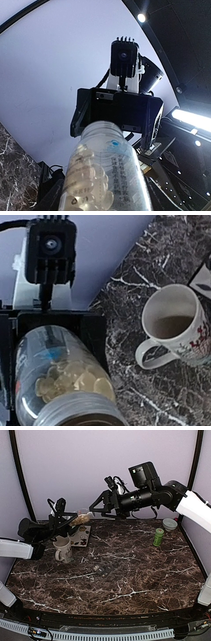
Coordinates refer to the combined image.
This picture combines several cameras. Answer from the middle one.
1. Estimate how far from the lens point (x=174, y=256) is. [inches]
24.1 inches
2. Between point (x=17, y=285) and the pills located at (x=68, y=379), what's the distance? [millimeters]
128 millimeters
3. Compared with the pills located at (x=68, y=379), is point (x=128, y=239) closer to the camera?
nope
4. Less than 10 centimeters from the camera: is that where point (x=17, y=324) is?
nope
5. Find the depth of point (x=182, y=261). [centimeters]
59.0 centimeters
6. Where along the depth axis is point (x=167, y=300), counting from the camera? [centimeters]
42.0 centimeters
